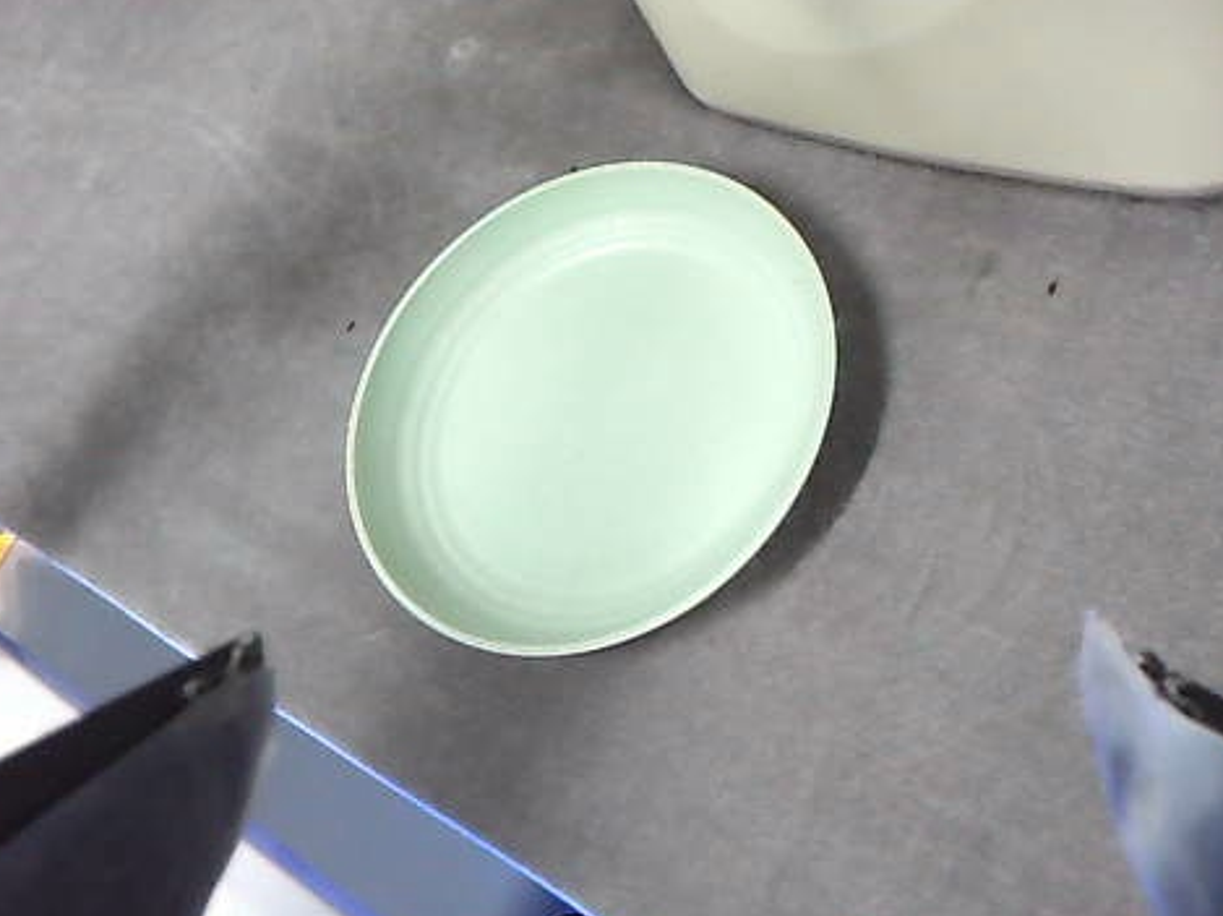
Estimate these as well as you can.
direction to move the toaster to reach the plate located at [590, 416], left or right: left
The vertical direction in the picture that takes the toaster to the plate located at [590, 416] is down.
